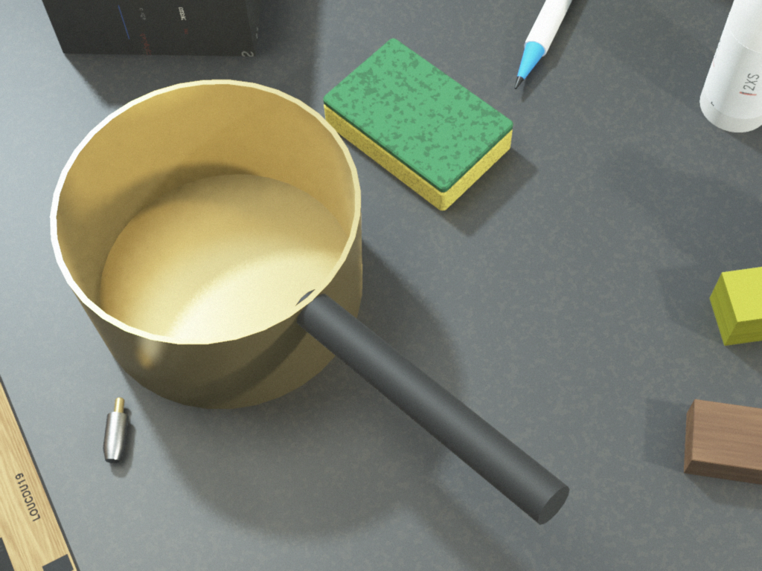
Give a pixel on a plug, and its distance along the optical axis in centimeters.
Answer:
[115, 433], 67.2 centimeters

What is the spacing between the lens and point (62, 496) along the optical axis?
0.668m

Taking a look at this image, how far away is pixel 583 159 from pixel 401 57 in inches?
5.36

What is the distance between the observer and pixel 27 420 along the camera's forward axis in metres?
0.690

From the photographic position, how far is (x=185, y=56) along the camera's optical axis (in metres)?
0.814

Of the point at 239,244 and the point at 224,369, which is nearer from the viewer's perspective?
the point at 224,369

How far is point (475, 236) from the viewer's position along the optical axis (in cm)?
74.2

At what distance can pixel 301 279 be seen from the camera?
72.5 cm

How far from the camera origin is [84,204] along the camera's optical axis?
68.8 cm

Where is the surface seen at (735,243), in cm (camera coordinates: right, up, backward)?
(22.1, 2.6, -73.5)

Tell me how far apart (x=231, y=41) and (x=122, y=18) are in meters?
0.073

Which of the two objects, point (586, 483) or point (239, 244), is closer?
point (586, 483)

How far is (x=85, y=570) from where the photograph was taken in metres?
0.647

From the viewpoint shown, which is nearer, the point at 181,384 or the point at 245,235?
the point at 181,384

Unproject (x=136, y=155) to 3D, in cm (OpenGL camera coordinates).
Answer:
(-14.7, 7.9, -71.1)

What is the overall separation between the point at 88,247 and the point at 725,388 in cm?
38.5

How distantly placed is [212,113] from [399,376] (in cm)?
22.4

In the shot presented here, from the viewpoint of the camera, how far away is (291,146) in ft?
2.355
